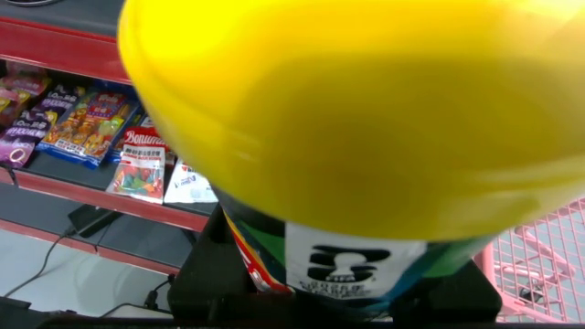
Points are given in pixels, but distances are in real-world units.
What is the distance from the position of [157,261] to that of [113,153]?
447mm

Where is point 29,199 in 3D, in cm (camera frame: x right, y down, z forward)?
(-90.1, 12.1, 103.8)

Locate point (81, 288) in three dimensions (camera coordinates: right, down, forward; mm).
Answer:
(-713, 423, 1025)

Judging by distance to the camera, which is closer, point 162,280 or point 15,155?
point 15,155

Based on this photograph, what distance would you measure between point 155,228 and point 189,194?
481 mm

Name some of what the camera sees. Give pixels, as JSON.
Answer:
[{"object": "pink wire cart", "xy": [539, 273]}, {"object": "yellow lid", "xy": [366, 109]}]

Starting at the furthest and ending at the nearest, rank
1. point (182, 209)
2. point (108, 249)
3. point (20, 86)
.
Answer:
point (108, 249)
point (20, 86)
point (182, 209)

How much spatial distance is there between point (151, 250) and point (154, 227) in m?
0.08

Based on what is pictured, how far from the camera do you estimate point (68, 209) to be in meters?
1.02

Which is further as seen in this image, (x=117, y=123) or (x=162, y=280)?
(x=162, y=280)

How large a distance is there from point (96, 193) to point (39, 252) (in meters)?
0.68

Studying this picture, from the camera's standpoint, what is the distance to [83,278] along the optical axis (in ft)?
3.41

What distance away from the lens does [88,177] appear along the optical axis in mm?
661

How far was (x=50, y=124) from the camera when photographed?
2.371 ft

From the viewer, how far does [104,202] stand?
2.177 ft

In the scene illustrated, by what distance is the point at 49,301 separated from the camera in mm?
1009

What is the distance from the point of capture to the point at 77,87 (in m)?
0.79

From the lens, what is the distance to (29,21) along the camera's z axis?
28.1 cm
